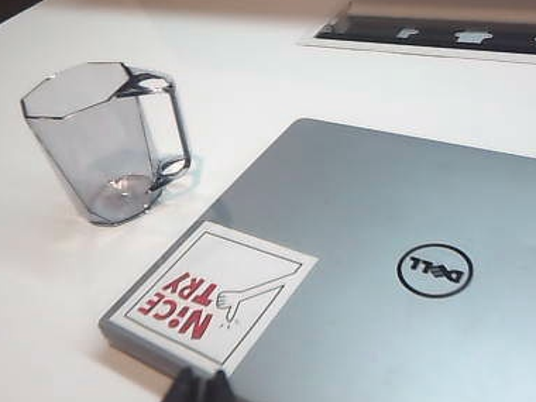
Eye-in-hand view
<question>Lateral alignment with the cup: which direction should the gripper move?</question>
<answer>left</answer>
<question>Relative to the laptop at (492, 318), which way is the handle in the photo: right or left?</question>
<answer>left</answer>
<question>do the fingertips overshoot the cup when the gripper goes 0.18 meters forward? Answer yes or no.</question>
<answer>no</answer>
<question>Would the fingertips end up beyond the handle if the gripper moved forward exactly 0.2 meters? Answer yes or no.</question>
<answer>no</answer>
